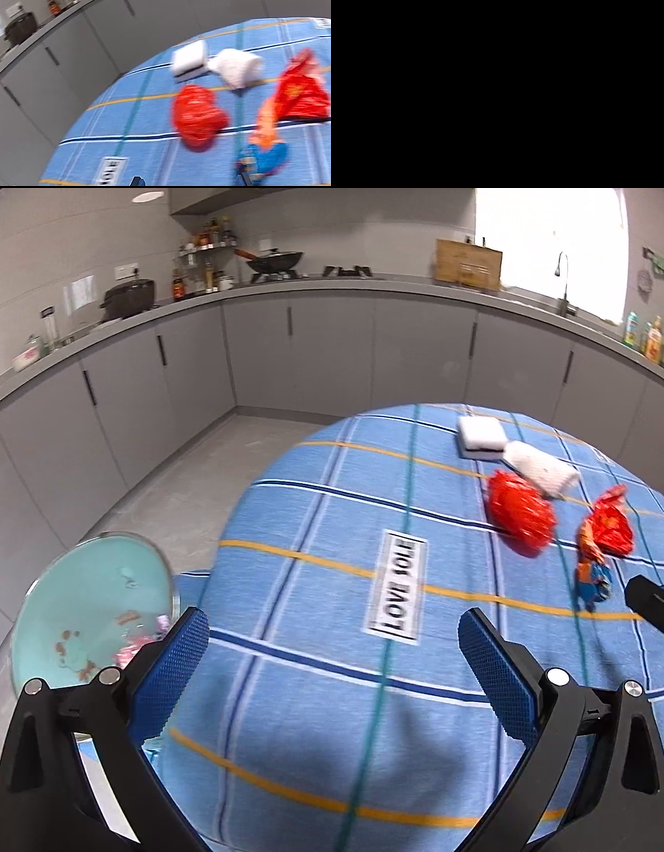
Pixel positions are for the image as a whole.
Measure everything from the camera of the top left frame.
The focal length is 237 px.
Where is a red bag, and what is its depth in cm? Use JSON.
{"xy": [199, 116], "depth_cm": 24.0}
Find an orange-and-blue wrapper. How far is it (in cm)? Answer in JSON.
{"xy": [263, 146], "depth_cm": 18.9}
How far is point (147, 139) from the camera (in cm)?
29.7
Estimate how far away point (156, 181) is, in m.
0.241
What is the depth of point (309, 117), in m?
0.215
